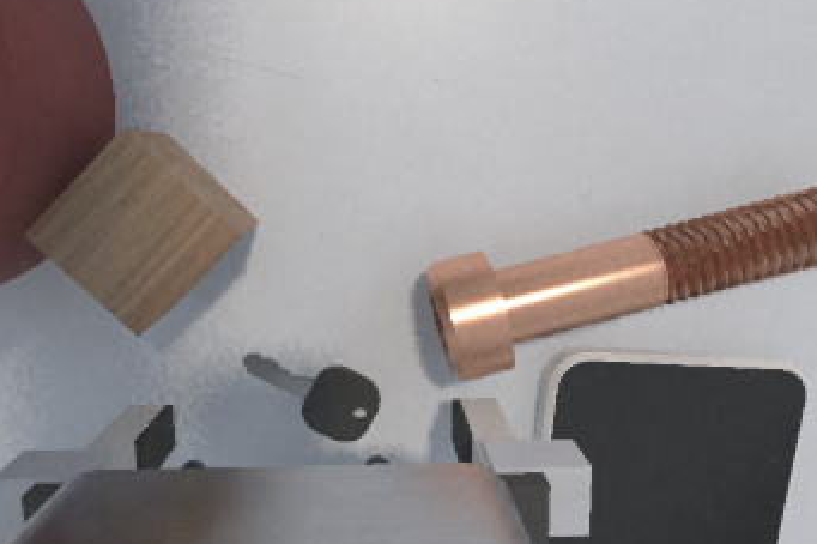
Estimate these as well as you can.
> The cube at column 140, row 226 — left of the gripper or not?
yes
> whats the distance to the bolt from the gripper fingers
Reply in plain English.
Measured at the fingertips, my distance to the bolt is 9.2 cm.
> Given the gripper's current pointing direction, how far ahead of the fingertips is the key? Reply in plain English.
To be level with the key, the gripper must still advance 0.7 cm.
> From the hand camera, give the key's vertical offset from the gripper centerline. Reply in plain English.
In the gripper frame, the vertical correction needed to align with the key is 0.4 cm up.
